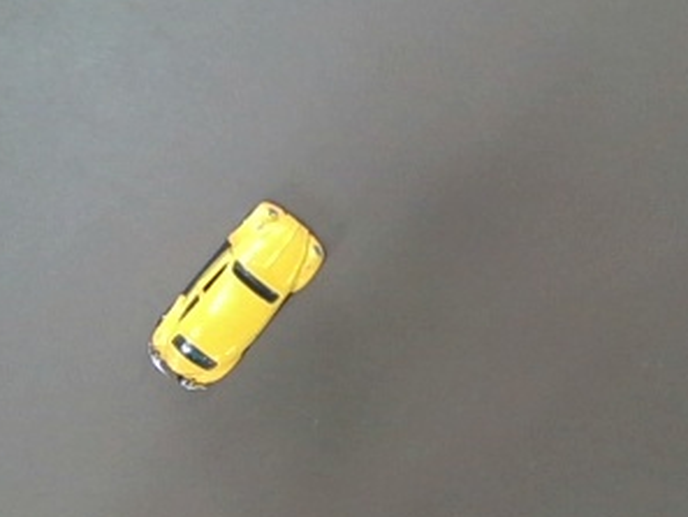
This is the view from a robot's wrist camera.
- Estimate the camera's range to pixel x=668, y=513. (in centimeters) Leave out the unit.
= 55.5
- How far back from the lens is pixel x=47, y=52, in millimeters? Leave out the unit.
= 465
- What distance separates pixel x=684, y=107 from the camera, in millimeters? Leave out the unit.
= 511
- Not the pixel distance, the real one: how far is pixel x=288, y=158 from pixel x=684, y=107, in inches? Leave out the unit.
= 8.8
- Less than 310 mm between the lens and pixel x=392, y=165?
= no
